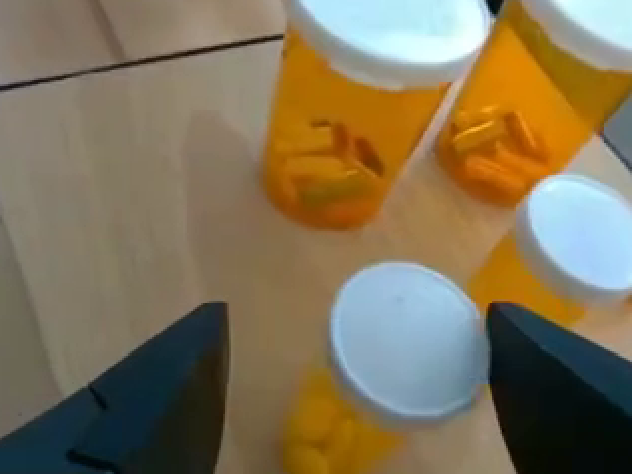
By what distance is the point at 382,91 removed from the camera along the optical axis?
13.7cm

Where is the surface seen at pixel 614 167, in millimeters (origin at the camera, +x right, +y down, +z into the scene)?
(105, -24, 229)

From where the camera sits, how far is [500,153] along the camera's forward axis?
0.191 metres

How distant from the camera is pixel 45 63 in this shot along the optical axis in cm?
26.0

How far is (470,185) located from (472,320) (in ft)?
0.355

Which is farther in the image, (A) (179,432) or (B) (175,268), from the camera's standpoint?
(B) (175,268)

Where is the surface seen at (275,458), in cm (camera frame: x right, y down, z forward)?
(-0.9, 5.1, 15.0)

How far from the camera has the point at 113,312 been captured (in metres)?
0.161

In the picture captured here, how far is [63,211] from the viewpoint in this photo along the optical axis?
0.568ft

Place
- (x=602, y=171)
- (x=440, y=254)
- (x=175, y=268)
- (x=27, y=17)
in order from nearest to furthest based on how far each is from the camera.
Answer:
(x=175, y=268), (x=440, y=254), (x=602, y=171), (x=27, y=17)

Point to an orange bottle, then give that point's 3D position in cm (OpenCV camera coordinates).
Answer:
(374,370), at (0.8, 1.9, 9.5)

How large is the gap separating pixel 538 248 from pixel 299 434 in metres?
0.064

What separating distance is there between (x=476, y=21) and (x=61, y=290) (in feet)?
0.383

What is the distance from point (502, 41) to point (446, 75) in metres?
0.043

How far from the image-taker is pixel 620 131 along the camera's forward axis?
1.595 meters

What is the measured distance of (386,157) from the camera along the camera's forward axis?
160mm

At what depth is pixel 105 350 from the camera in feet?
0.509
